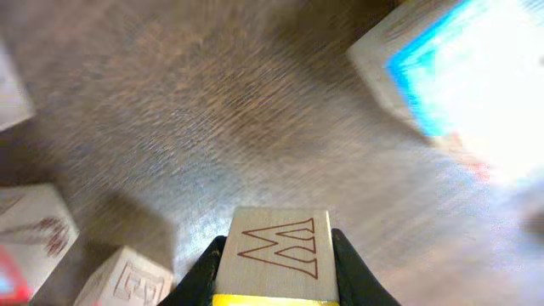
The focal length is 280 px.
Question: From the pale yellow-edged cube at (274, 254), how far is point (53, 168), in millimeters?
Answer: 99

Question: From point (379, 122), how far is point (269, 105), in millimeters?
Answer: 46

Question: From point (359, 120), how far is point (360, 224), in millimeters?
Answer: 56

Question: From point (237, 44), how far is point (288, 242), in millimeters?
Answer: 67

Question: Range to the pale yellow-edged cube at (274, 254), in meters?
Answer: 0.073

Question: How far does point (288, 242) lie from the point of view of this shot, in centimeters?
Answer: 7.7

